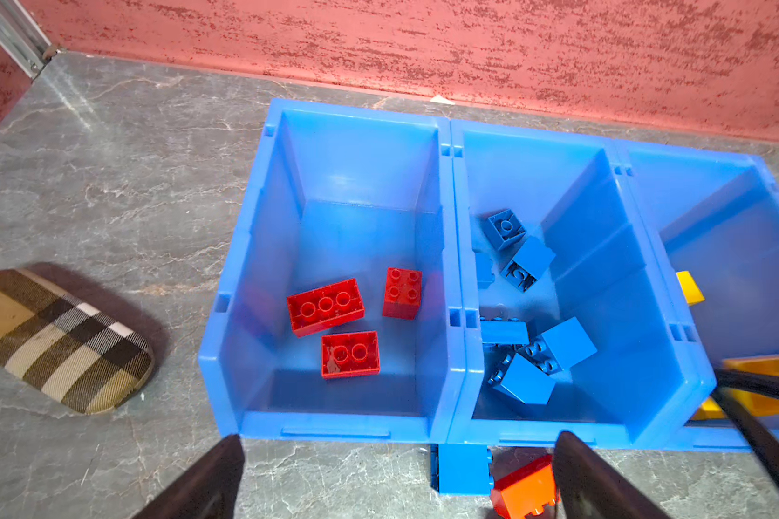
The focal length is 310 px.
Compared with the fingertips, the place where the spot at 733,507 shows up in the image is lower.
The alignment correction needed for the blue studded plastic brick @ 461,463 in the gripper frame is 4.8 cm to the right and 13.9 cm down.
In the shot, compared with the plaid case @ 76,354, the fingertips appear lower.
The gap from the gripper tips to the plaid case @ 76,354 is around 27.7 cm.
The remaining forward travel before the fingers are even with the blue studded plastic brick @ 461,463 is 8.6 cm.
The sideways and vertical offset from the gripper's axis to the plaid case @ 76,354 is 24.0 cm to the left and 7.0 cm down.
